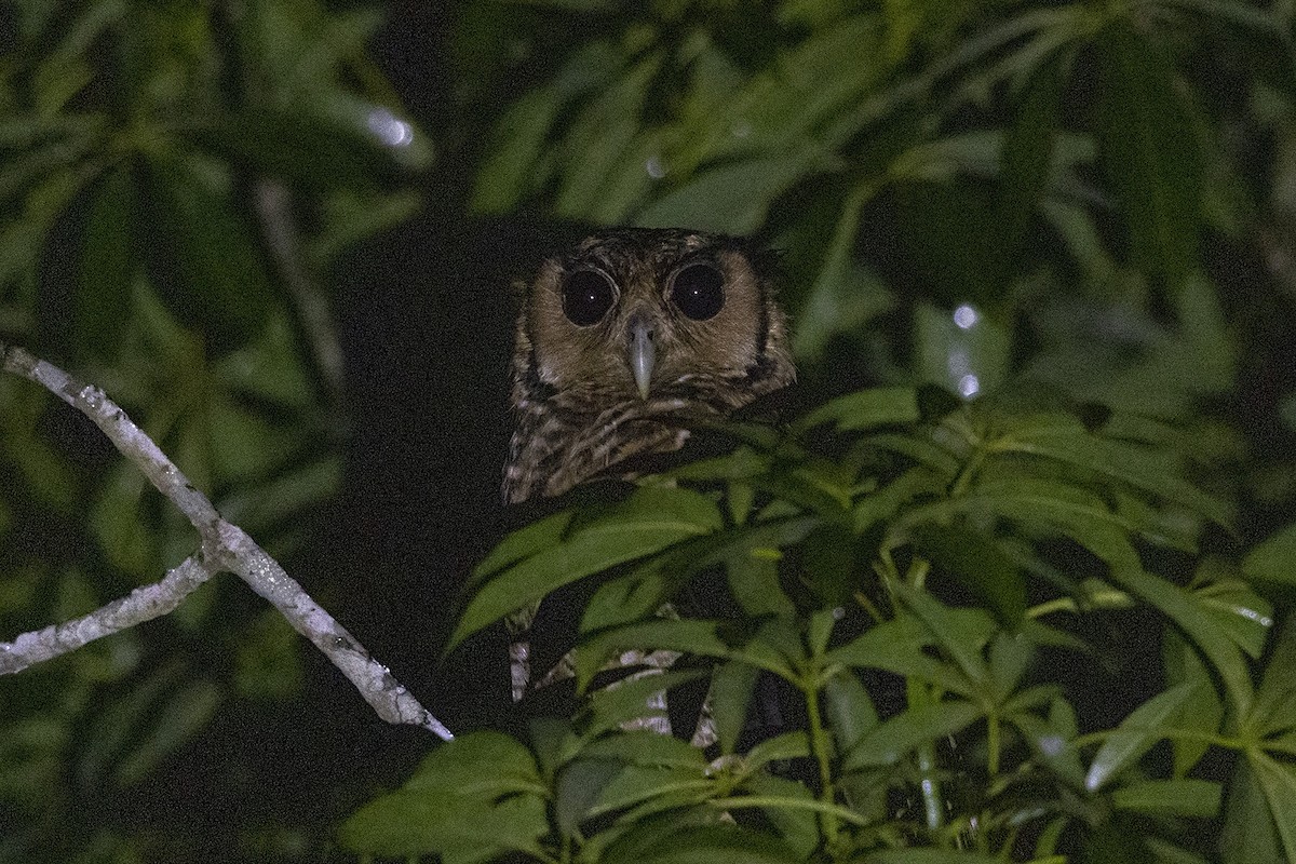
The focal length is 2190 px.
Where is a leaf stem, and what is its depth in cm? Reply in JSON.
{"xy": [821, 758], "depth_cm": 78.0}
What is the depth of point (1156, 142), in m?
0.966
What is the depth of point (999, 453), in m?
0.799
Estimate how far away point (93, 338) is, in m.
1.028
